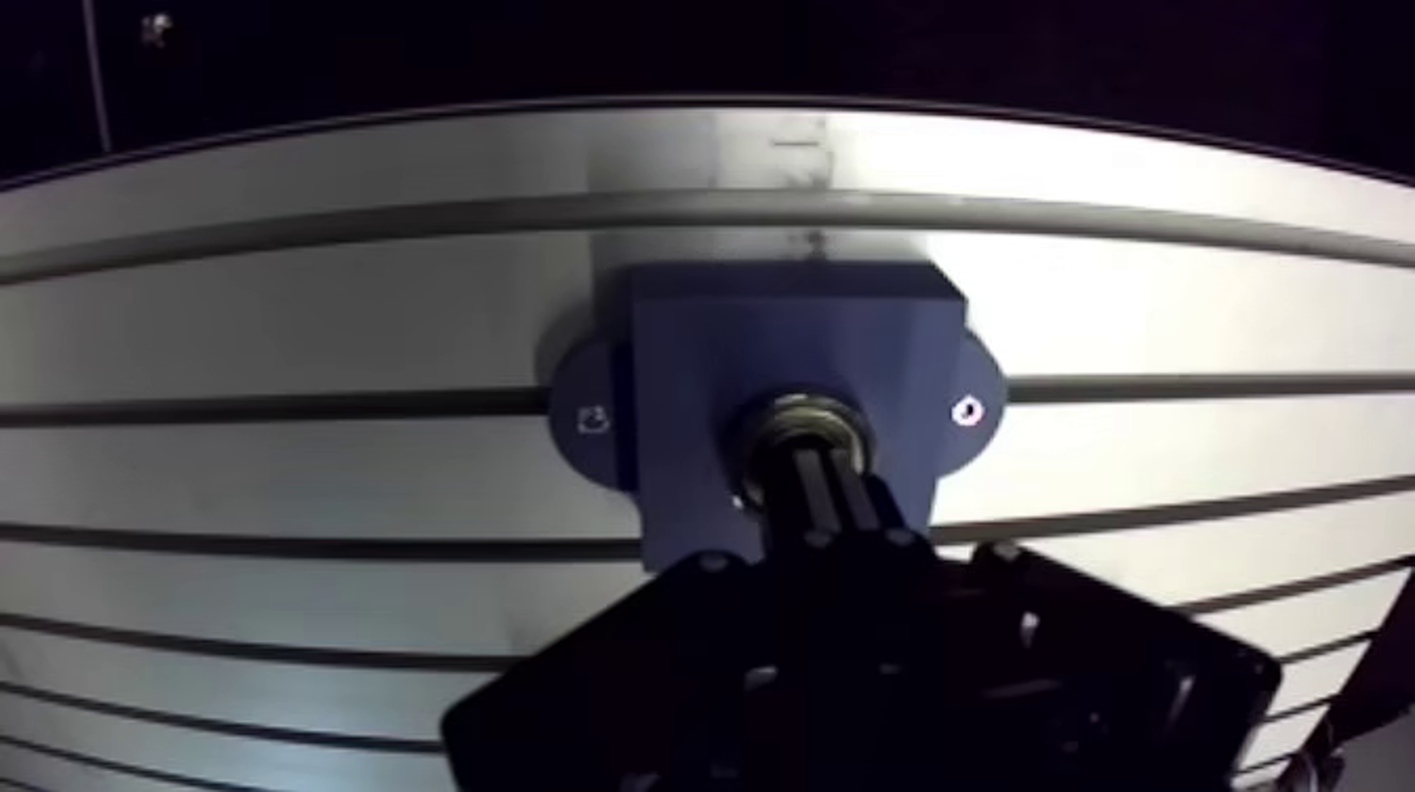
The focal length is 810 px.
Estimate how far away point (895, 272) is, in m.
0.184
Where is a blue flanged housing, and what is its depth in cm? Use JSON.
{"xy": [695, 359], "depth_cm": 17.7}
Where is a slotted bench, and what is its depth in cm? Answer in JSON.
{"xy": [319, 317], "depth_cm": 19.4}
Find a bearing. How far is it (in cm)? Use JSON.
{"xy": [801, 422], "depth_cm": 17.7}
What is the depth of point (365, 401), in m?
0.213
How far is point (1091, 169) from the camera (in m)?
0.181
